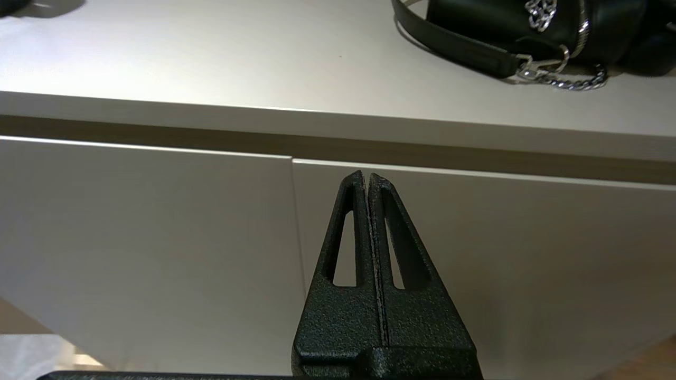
Where along the depth axis is the cabinet doors seen at 159,237, counting from the camera? Report lengths in inches.
Around 15.7 inches.
Tell me the distance from the camera to point 416,163. Report lengths in inches.
Roughly 11.9 inches from the viewpoint.
Figure out whether point 60,327 or point 532,104 is nearer the camera.
Going with point 532,104.
Guess how far point 208,324 is from the lens. Report lengths in inches.
Point 208,324 sits about 22.5 inches away.
Which is the more faraway one, point 263,355 or point 525,129?
Point 263,355, it's more distant.
Camera-to-point 534,121 range? Report lengths in inches.
10.6 inches or so.
Find the real distance, not the image one, between point 525,129 and the cabinet doors seen at 159,237. Report lengths in inches.
It's about 15.5 inches.
